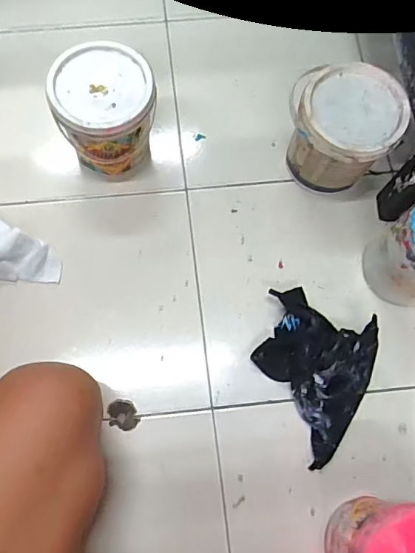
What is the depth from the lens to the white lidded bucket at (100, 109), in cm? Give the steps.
Opposite edges: (104, 40), (105, 178)
Actual size across the line of sight ≈ 18.1 cm
Size in pixels = √((105 - 104)² + (178 - 40)²) = 138 px
Focal length ≈ 460 px
Depth = focal length · actual size / size in pixels = 460 · 18.1 / 138 = 60.3 cm
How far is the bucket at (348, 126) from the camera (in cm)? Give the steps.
Opposite edges: (343, 63), (343, 191)
Actual size across the line of sight ≈ 16.7 cm
Size in pixels = 191 - 63 = 128 px
Depth = focal length · actual size / size in pixels = 460 · 16.7 / 128 = 60.0 cm
